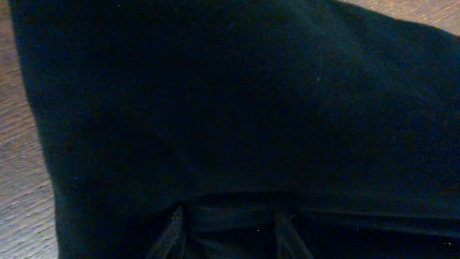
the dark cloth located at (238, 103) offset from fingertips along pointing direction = 3.0 cm.
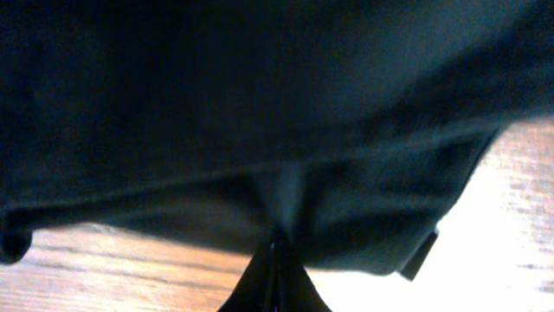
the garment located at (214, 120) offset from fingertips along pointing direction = 1.1 cm.
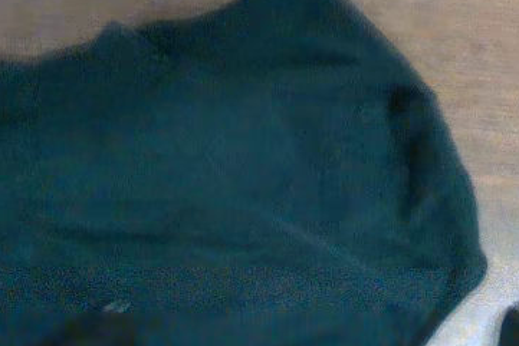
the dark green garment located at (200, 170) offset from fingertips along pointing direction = 14.4 cm.
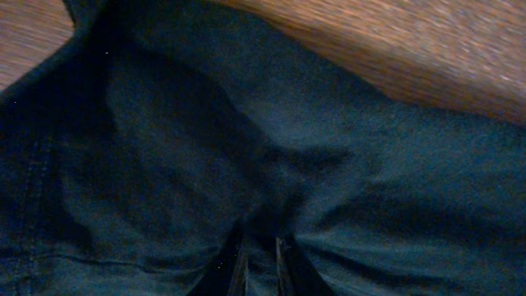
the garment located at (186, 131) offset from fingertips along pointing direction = 1.5 cm.
